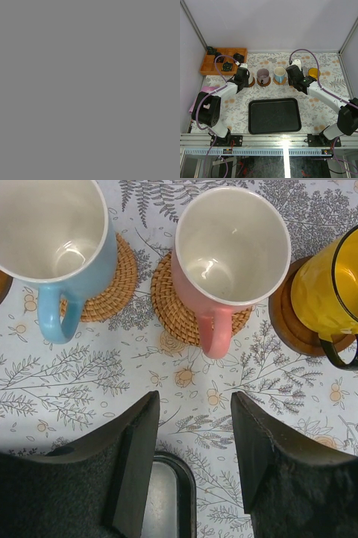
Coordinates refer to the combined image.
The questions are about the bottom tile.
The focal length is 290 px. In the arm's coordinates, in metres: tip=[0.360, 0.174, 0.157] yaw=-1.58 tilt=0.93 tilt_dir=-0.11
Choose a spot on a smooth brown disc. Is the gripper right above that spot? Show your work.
Smooth brown disc: at (285, 325)
Where the gripper would land: (177, 388)
Error right in the image ≈ 0.111 m
Error up in the image ≈ 0.064 m
Image right, in the arm's axes = (cos(yaw), sin(yaw)) = (cos(-1.58), sin(-1.58)) = (-0.009, -1.000)
Image up, in the arm's axes = (-sin(yaw), cos(yaw)) = (1.000, -0.009)
Move = error right × image right + error up × image up = 0.111 × (-0.009, -1.000) + 0.064 × (1.000, -0.009) = (0.063, -0.112) m
New position = tip + move = (0.360, 0.174) + (0.063, -0.112) = (0.423, 0.062) m
Distance to move = √(0.063² + (-0.112)²) = 0.129 m
Lined up (within 0.02 m)? 0.129 ≥ 0.02, so no
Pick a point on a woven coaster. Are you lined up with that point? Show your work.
Woven coaster: at (170, 307)
Where the gripper would land: (177, 388)
Error right in the image ≈ -0.008 m
Error up in the image ≈ 0.081 m
Image right, in the arm's axes = (cos(yaw), sin(yaw)) = (cos(-1.58), sin(-1.58)) = (-0.009, -1.000)
Image up, in the arm's axes = (-sin(yaw), cos(yaw)) = (1.000, -0.009)
Move = error right × image right + error up × image up = -0.008 × (-0.009, -1.000) + 0.081 × (1.000, -0.009) = (0.081, 0.007) m
New position = tip + move = (0.360, 0.174) + (0.081, 0.007) = (0.441, 0.181) m
Distance to move = √(0.081² + 0.007²) = 0.081 m
Lined up (within 0.02 m)? 0.081 ≥ 0.02, so no
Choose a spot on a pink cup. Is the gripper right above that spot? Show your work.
Pink cup: at (231, 247)
Where the gripper would land: (177, 388)
Error right in the image ≈ 0.045 m
Error up in the image ≈ 0.126 m
Image right, in the arm's axes = (cos(yaw), sin(yaw)) = (cos(-1.58), sin(-1.58)) = (-0.009, -1.000)
Image up, in the arm's axes = (-sin(yaw), cos(yaw)) = (1.000, -0.009)
Move = error right × image right + error up × image up = 0.045 × (-0.009, -1.000) + 0.126 × (1.000, -0.009) = (0.126, -0.046) m
New position = tip + move = (0.360, 0.174) + (0.126, -0.046) = (0.486, 0.128) m
Distance to move = √(0.126² + (-0.046)²) = 0.134 m
Lined up (within 0.02 m)? 0.134 ≥ 0.02, so no
